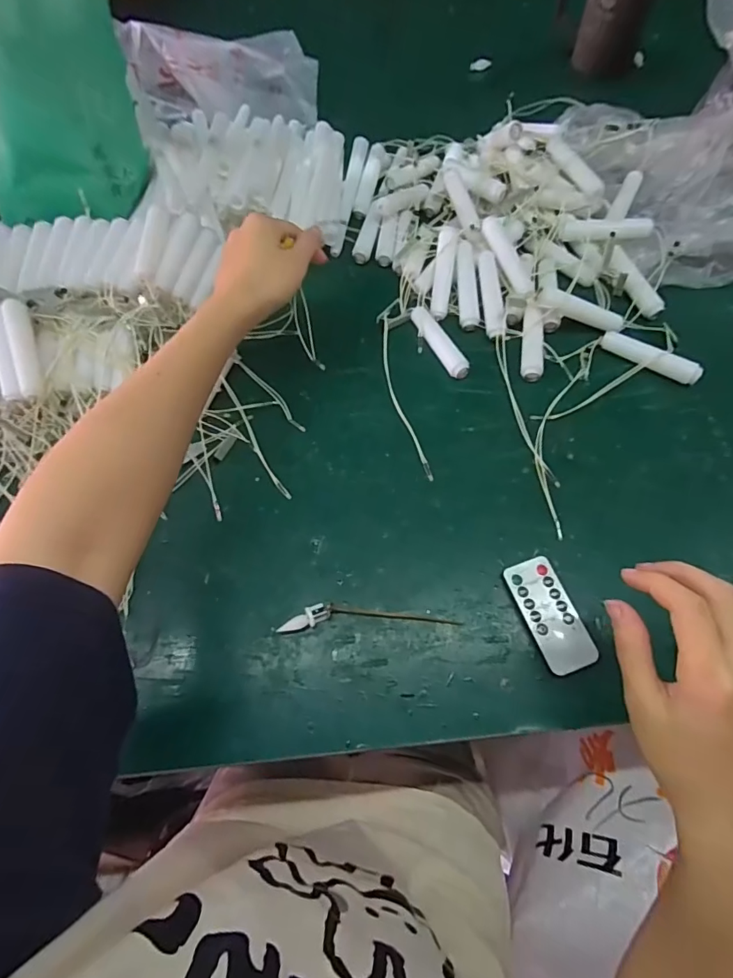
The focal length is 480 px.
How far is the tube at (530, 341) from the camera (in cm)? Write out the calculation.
Edge pixels: (532, 301), (532, 381)
Physical size across the line of sight ≈ 7.7 cm
Size in pixels = 381 − 301 = 80 px
Distance = focal length × physical size ÷ size in pixels = 480 × 7.7 ÷ 80 = 46.2 cm
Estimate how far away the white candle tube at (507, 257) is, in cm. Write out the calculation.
Edge pixels: (486, 217), (528, 298)
Physical size across the line of sight ≈ 9.1 cm
Size in pixels = √((528 − 486)² + (298 − 217)²) = 91 px
Distance = focal length × physical size ÷ size in pixels = 480 × 9.1 ÷ 91 = 48.0 cm
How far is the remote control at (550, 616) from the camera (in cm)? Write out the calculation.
Edge pixels: (523, 561), (579, 670)
Physical size across the line of sight ≈ 9.3 cm
Size in pixels = √((579 − 523)² + (670 − 561)²) = 123 px
Distance = focal length × physical size ÷ size in pixels = 480 × 9.3 ÷ 123 = 36.3 cm
